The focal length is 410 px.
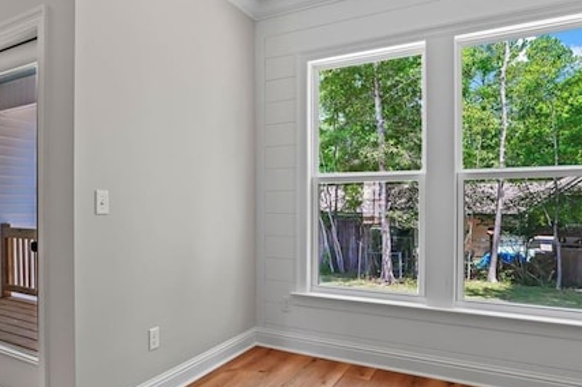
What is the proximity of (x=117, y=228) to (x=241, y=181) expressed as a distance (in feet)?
4.33

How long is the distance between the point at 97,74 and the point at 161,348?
5.16 feet

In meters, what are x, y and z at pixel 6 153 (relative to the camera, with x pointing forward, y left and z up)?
(2.35, 1.69, 0.24)

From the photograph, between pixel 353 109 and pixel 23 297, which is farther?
pixel 353 109

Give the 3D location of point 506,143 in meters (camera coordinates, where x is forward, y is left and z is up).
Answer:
(2.81, -1.40, 0.31)

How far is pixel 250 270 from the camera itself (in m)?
3.36

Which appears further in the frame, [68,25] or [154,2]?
[154,2]

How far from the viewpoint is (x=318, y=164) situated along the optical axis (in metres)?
3.36

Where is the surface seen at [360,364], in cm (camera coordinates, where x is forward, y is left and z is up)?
(298, -51, -127)

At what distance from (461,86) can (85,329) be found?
2.75m

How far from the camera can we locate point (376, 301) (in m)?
2.99

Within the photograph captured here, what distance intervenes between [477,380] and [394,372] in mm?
524

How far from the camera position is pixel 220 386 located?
101 inches

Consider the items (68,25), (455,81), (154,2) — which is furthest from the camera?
(455,81)

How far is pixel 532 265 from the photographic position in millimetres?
2717

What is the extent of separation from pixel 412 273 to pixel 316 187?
978mm

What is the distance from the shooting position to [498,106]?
9.35ft

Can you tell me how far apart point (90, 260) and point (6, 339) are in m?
0.92

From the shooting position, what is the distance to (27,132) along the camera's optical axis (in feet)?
7.48

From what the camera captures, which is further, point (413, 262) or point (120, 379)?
point (413, 262)

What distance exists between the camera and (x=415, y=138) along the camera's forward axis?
3063mm

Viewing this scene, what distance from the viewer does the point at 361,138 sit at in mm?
3239

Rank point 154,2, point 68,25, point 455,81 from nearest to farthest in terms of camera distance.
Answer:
point 68,25
point 154,2
point 455,81
